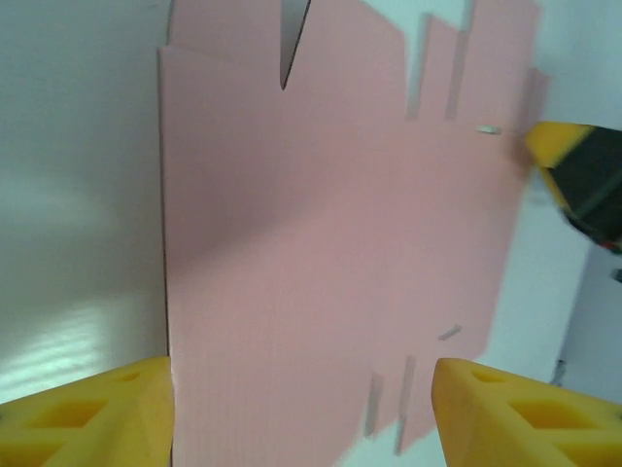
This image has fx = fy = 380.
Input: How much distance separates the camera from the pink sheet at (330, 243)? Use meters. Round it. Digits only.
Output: 0.17
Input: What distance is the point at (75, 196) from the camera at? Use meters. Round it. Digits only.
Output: 0.10
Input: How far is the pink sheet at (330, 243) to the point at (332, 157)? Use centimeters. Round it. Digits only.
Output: 4
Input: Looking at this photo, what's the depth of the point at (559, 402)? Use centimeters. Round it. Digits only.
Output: 7
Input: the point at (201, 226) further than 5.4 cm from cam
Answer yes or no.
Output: yes
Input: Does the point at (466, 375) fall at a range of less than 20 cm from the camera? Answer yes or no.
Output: yes
